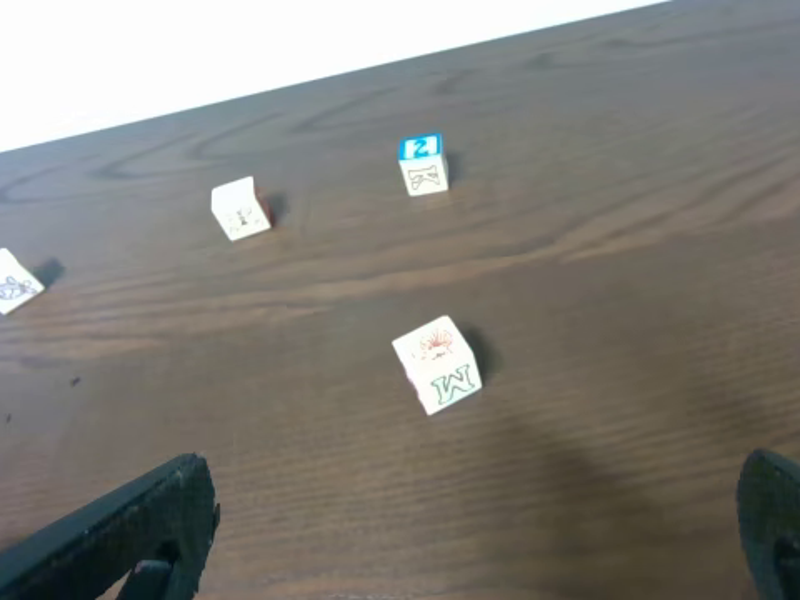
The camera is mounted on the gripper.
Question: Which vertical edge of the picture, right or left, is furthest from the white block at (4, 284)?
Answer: right

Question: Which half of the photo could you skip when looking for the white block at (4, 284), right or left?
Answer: right

